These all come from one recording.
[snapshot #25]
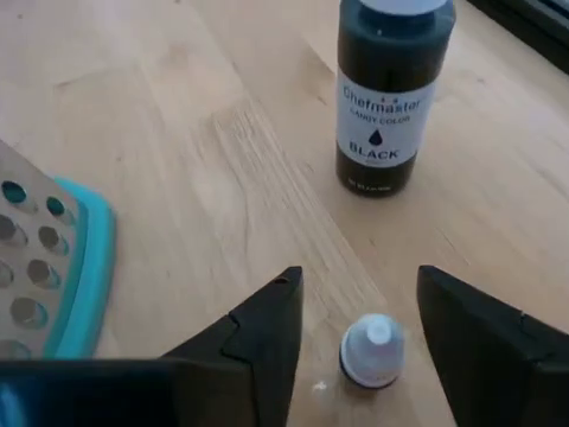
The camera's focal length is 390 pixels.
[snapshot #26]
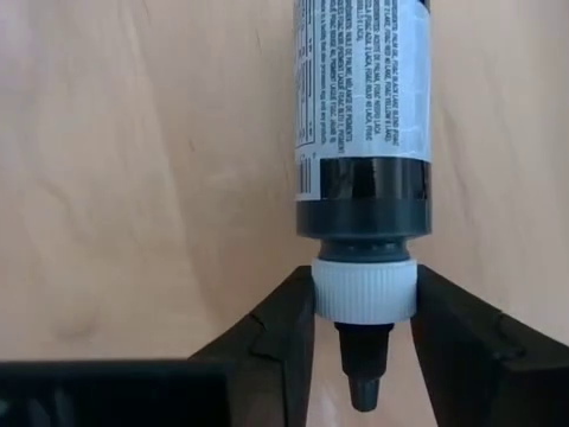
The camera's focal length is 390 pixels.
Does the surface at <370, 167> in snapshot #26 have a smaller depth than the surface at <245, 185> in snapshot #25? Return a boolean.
True

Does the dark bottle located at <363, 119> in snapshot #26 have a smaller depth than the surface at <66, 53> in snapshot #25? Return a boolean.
True

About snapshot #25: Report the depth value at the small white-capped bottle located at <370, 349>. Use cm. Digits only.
9.0

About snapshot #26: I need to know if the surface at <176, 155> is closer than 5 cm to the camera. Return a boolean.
False

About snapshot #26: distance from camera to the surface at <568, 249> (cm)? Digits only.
12.8

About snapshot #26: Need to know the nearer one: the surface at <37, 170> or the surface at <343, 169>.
surface at <343, 169>

